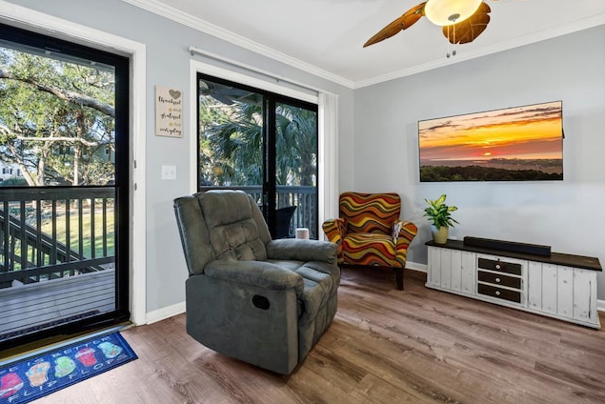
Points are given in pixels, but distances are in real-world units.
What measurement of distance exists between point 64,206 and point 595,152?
15.3 feet

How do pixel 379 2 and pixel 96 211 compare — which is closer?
pixel 379 2

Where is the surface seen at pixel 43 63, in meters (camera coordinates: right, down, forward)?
(-1.79, -0.96, 2.07)

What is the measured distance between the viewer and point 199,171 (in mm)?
2758

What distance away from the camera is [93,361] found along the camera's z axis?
1829mm

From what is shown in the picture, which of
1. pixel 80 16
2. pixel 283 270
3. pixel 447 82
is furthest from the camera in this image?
pixel 447 82

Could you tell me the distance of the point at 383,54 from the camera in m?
3.25

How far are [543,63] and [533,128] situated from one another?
0.63 metres

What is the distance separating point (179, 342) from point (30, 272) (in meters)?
1.56

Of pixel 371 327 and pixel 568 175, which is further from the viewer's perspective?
pixel 568 175

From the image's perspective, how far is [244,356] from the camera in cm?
171

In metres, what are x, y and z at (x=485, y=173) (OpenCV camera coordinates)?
(1.89, -0.29, 3.11)

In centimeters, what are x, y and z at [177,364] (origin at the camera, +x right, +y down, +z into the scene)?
(-75, 98, 181)

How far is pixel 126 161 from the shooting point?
237 cm

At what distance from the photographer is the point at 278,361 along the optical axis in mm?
1607

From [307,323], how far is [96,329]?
1643mm

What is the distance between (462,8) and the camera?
154 cm

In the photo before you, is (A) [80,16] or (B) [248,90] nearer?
(A) [80,16]

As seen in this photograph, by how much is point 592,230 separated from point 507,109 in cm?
130

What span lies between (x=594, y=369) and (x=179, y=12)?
376 cm

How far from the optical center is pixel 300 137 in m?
3.69

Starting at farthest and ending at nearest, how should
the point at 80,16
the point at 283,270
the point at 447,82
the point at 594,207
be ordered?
the point at 447,82
the point at 594,207
the point at 80,16
the point at 283,270

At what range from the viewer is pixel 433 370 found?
176 cm
